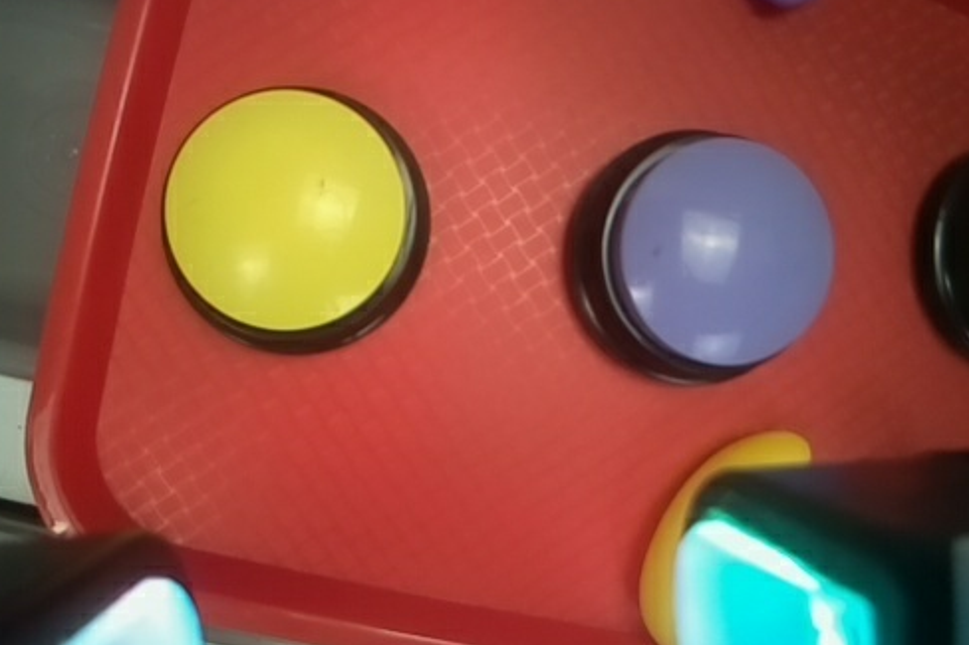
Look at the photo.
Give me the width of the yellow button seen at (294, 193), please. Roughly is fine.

3 inches

